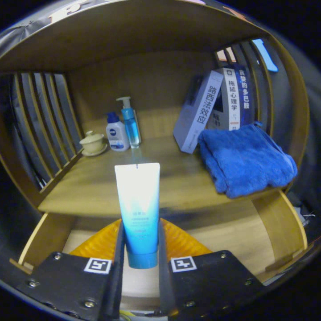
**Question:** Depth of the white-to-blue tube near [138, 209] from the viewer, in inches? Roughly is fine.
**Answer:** 5

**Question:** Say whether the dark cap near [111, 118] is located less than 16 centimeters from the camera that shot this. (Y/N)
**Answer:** N.

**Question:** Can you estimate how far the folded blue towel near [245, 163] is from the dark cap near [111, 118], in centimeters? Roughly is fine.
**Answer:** 35

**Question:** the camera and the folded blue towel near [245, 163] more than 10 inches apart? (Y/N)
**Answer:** N.

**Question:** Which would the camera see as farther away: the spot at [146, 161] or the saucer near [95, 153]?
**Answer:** saucer near [95, 153]

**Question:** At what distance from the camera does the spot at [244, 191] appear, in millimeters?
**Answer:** 191

